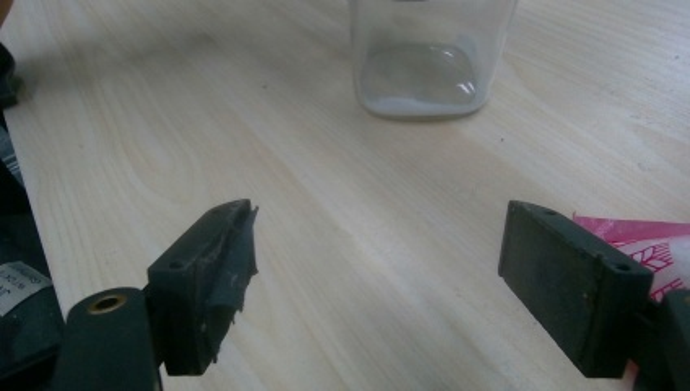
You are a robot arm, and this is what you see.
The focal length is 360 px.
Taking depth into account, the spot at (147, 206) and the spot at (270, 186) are 6.0 centimeters apart.
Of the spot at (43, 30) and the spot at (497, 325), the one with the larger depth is the spot at (43, 30).
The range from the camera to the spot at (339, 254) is 14.8 centimeters.
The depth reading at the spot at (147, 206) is 16.9 centimeters.
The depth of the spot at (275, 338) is 13.1 centimeters.
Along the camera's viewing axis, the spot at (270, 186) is 17.1 centimeters out.
